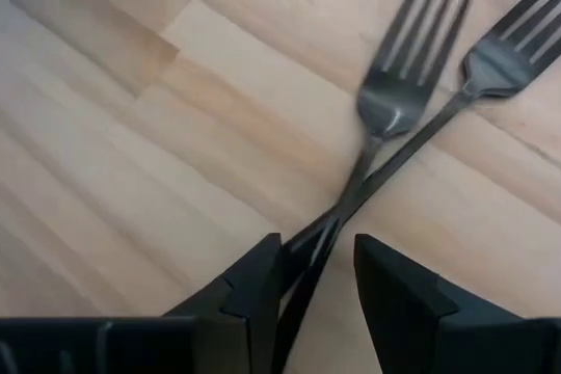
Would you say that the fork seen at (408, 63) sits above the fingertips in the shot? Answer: Yes.
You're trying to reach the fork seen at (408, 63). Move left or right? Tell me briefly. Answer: Right for the fork seen at (408, 63).
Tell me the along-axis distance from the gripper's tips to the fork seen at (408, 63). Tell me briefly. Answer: 3.7 cm or so.
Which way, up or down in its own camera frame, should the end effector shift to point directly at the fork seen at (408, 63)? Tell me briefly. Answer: Up, in the camera frame.
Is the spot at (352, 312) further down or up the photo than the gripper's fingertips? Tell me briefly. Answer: In the photo, the spot at (352, 312) appears further down.
